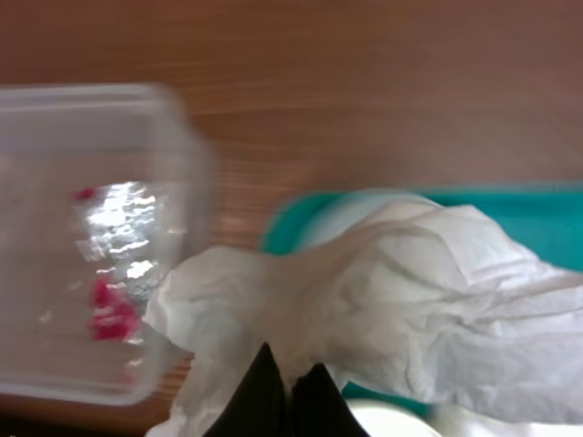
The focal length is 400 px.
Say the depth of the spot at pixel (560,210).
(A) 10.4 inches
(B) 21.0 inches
A
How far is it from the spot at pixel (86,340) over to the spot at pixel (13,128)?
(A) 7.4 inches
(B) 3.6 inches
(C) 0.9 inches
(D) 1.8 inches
A
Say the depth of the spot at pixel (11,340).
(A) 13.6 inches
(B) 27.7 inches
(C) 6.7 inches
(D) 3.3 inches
A
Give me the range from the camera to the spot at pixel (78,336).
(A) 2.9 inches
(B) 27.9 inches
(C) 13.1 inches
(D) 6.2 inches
C
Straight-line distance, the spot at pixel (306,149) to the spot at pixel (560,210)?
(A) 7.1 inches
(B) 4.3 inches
A
